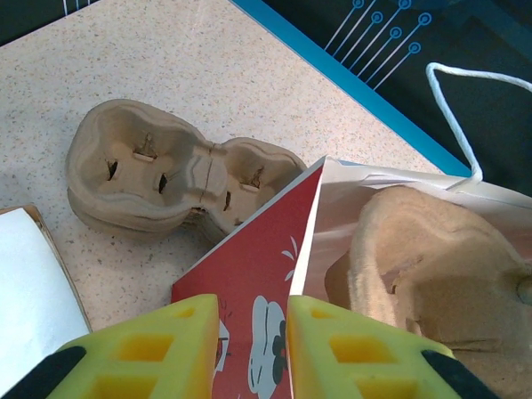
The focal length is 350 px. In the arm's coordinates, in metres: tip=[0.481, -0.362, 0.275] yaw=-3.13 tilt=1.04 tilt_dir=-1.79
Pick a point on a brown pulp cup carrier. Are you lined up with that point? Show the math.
Brown pulp cup carrier: pixel (145, 174)
Where the gripper would land if it went straight down: (149, 359)
Error right in the image ~ -0.032 m
Error up in the image ~ 0.149 m
Image right, in the arm's axes = (cos(yaw), sin(yaw)) = (cos(-3.13), sin(-3.13)) = (-1.000, -0.012)
Image up, in the arm's axes = (-sin(yaw), cos(yaw)) = (0.012, -1.000)
Move = error right * image right + error up * image up = -0.032 * (-1.000, -0.012) + 0.149 * (0.012, -1.000) = (0.034, -0.149) m
New position = tip + move = (0.481, -0.362) + (0.034, -0.149) = (0.515, -0.511) m
Distance to move = sqrt(0.034**2 + (-0.149)**2) = 0.153 m
Lined up (within 0.02 m)? 0.153 >= 0.02, so no
